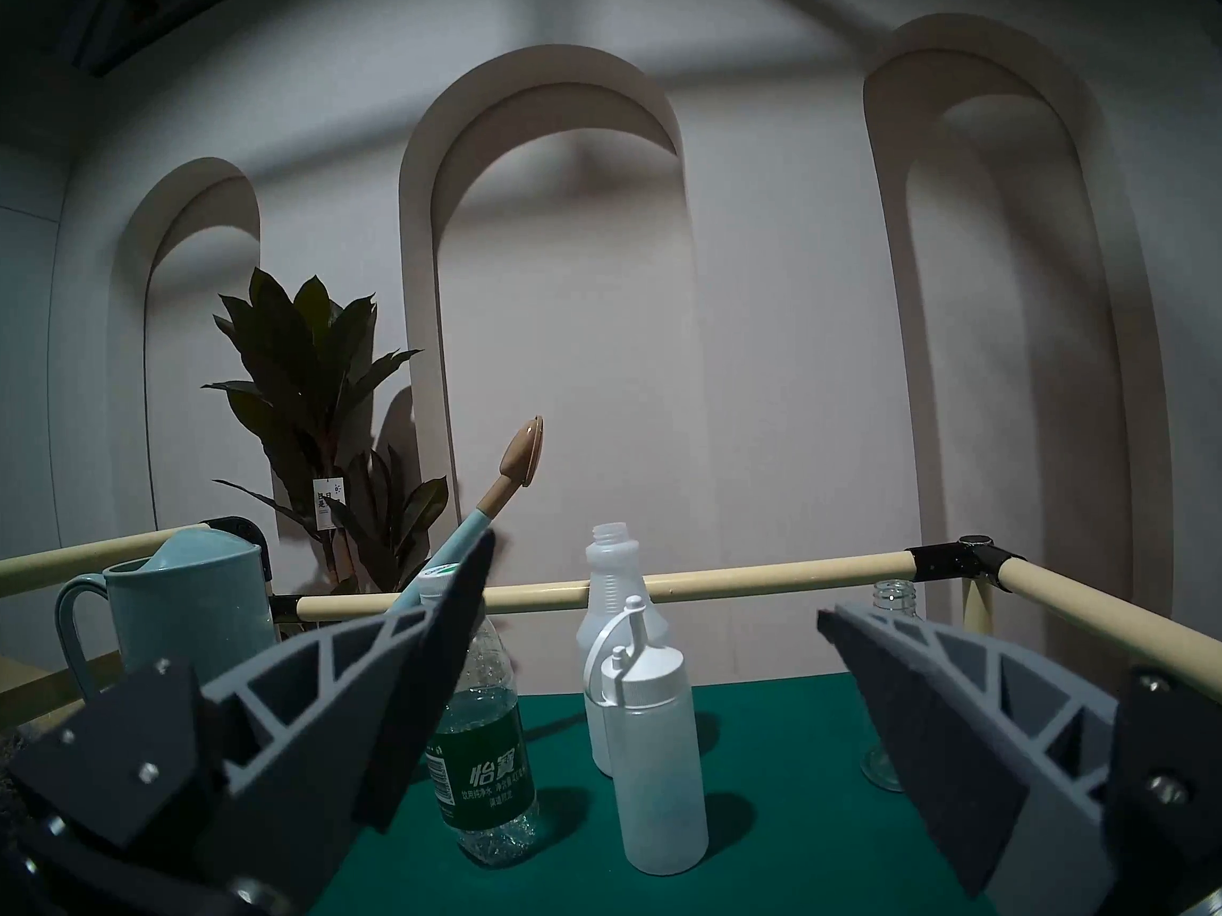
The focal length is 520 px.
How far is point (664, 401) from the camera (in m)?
1.51
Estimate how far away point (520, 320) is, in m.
1.54
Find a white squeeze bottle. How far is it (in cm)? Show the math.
Position in the image: (643, 679)
Opposite edges: (608, 745), (695, 724)
Span in the image = sqrt((695 - 608)^2 + (745 - 724)^2) = 89 px
Physical span: about 4.9 cm
Distance from the camera = focal length * physical span / span in the image = 520 * 4.9 / 89 = 28.6 cm
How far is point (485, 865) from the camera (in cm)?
28.8
